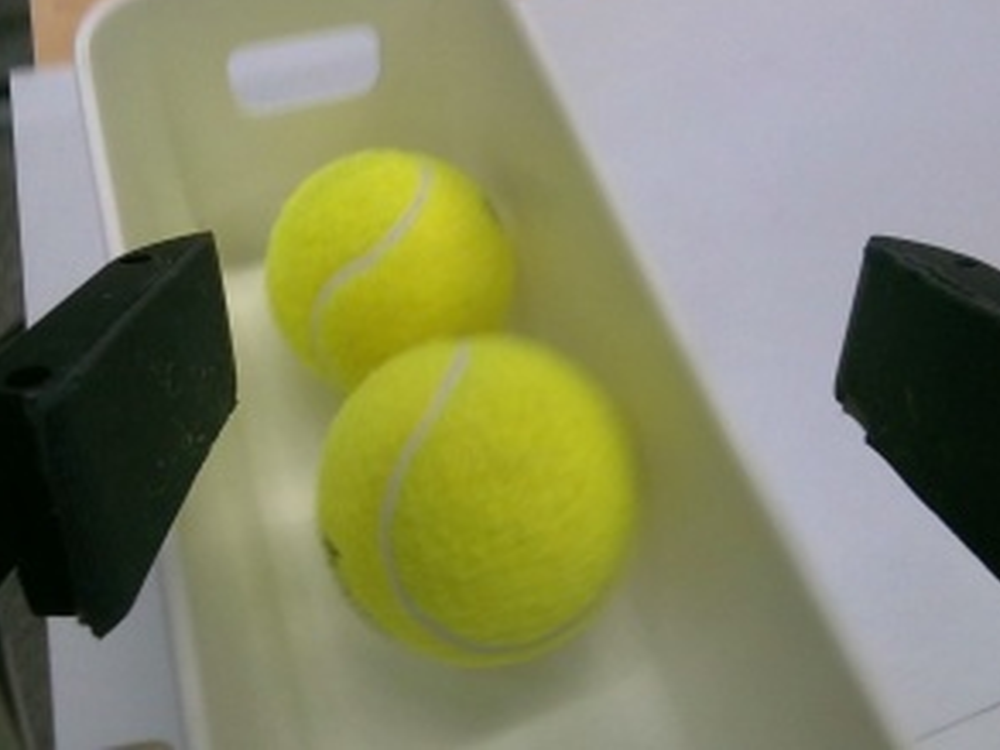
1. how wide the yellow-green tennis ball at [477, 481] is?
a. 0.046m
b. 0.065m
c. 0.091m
b.
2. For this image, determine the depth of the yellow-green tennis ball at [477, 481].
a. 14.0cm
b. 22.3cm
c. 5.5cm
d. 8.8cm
a.
